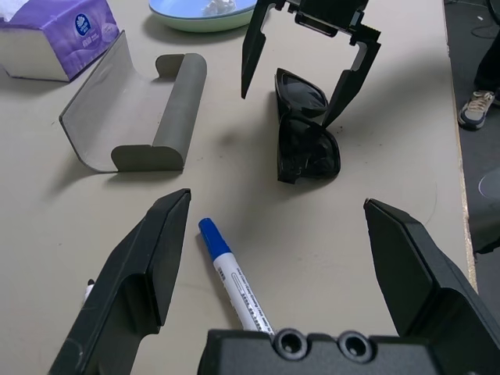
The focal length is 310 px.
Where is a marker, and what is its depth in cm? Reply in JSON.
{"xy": [252, 318], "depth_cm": 17.0}
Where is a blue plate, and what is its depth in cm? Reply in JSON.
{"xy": [180, 17], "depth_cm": 40.7}
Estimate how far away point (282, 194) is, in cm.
24.1
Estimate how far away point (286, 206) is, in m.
0.23
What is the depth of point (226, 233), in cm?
22.1
